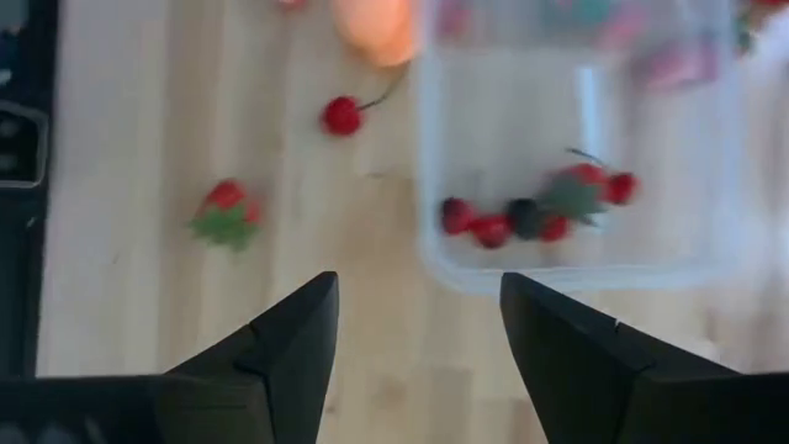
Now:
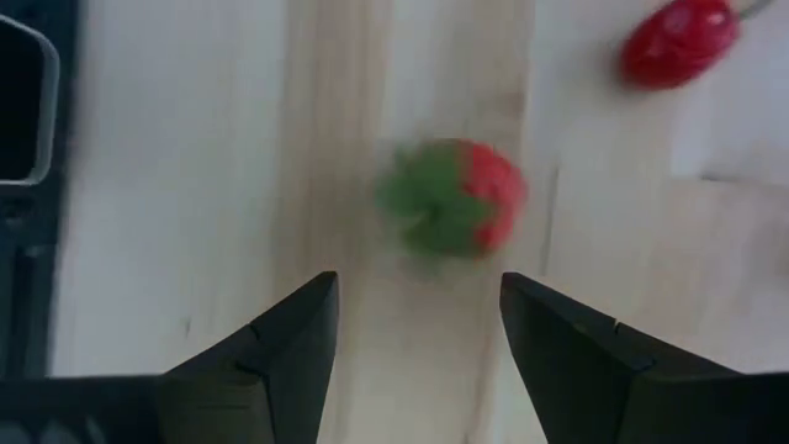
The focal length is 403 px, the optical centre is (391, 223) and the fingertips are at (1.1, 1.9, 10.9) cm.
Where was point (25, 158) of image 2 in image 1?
[32, 171]
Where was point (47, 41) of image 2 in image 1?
[41, 115]
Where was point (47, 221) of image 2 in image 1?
[41, 204]
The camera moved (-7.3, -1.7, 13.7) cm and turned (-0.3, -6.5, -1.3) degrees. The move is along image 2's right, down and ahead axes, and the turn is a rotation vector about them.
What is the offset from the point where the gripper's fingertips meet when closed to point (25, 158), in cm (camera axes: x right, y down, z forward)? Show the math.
In image 1: (32, 171)
Lens distortion: small
With the camera's turn undone = (32, 171) rotated by (0.3, 6.5, 1.3) degrees = (108, 166)
Parallax in x = 108 - 25 = 83 px
Pixels from centre = 108 - 391 = -283 px
Depth = (focal length × move right - pixels from centre × move ahead) / parallax = (403 × (-7.3) - (-283) × 13.7) / 83 = (-2941.9 - (-3877.1)) / 83 = 935.2 / 83 = 11.3 cm
Right of the camera = (x - centre x) × depth / focal length = (25 - 391) × 11.3 / 403 = -10.3 cm
Down from the camera = (y - centre y) × depth / focal length = (158 - 223) × 11.3 / 403 = -1.8 cm
From the fingertips = (right, down, depth) - fingertips = (-10.3, -1.8, 11.3) - (1.1, 1.9, 10.9) = (-11.4, -3.7, 0.4) cm
Between the fingers? no
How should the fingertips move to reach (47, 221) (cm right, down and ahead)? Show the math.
In image 1: (41, 204)
Lens distortion: small
With the camera's turn undone = (41, 204) rotated by (0.3, 6.5, 1.3) degrees = (115, 197)
Parallax in x = 115 - 47 = 68 px
Pixels from centre = 115 - 391 = -276 px
Depth = (focal length × move right - pixels from centre × move ahead) / parallax = (403 × (-7.3) - (-276) × 13.7) / 68 = (-2941.9 - (-3781.2)) / 68 = 839.3 / 68 = 12.3 cm
Right of the camera ≈ -10.7 cm
Down from the camera ≈ -0.1 cm
From the fingertips = (right, down, depth) - fingertips = (-10.7, -0.1, 12.3) - (1.1, 1.9, 10.9) = (-11.8, -2.0, 1.4) cm
Between the fingers? no
